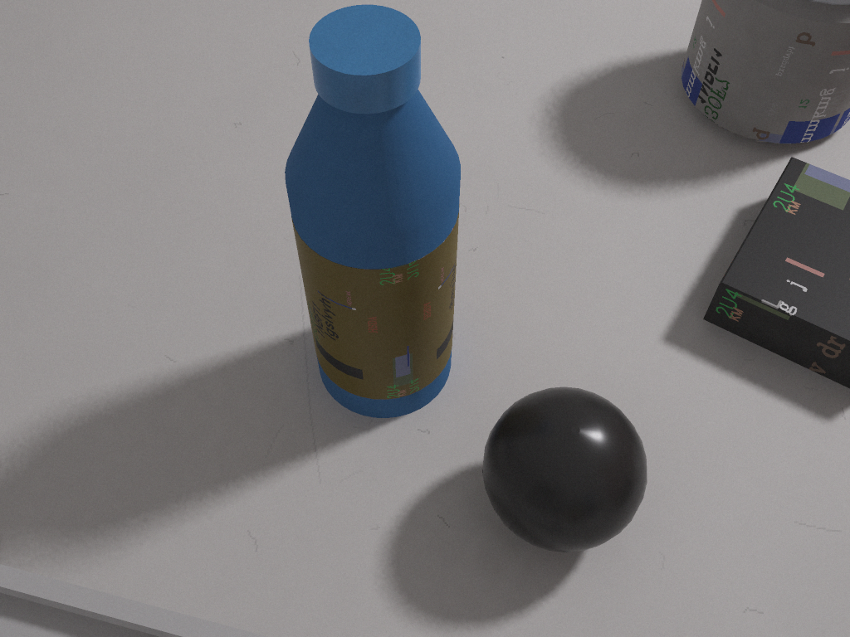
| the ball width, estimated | 54 mm. |
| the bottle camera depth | 256 mm. |
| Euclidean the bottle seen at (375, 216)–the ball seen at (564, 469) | 100 mm. |
